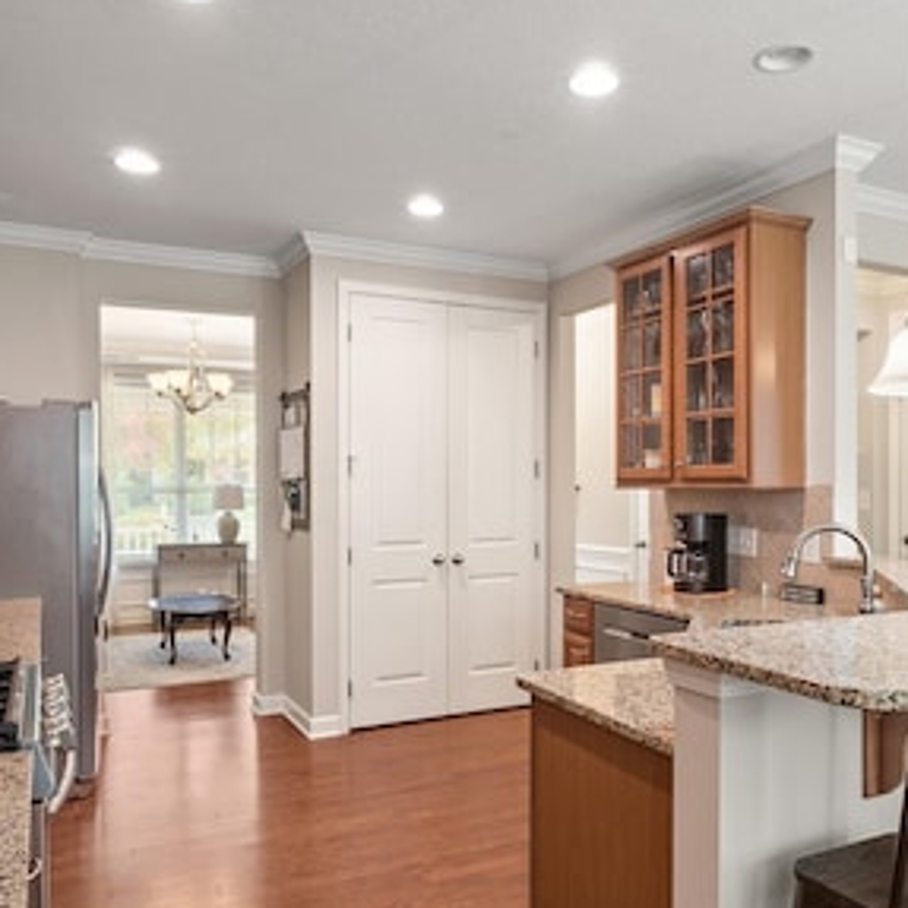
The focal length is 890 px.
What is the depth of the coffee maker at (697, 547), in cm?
393.4
